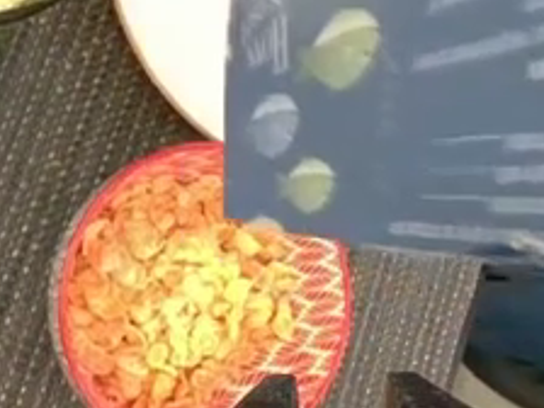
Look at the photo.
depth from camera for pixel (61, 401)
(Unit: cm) 31 cm
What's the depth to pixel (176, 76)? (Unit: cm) 32 cm
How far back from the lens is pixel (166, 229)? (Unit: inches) 11 in
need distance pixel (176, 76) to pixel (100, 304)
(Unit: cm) 10 cm
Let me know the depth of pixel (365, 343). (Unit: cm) 38 cm
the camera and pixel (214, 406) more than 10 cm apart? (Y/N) Y
